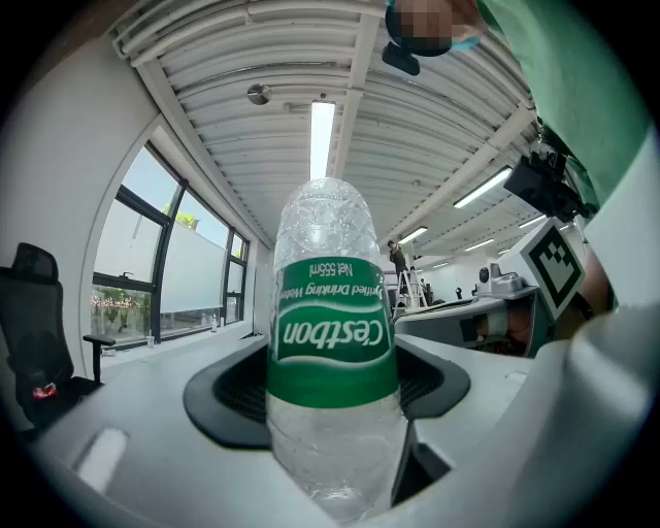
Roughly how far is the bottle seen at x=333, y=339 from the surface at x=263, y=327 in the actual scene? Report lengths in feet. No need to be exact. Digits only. 14
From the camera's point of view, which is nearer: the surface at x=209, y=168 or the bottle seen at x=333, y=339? bottle seen at x=333, y=339
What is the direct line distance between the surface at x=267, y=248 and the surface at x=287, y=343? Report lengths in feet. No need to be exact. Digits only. 18
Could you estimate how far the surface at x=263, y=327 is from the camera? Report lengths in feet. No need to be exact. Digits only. 12
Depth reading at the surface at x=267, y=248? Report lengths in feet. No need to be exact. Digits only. 17
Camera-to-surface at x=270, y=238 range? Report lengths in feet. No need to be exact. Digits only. 16
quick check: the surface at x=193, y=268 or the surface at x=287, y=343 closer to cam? surface at x=287, y=343
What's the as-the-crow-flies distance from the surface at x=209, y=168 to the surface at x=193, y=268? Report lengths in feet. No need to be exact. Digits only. 5
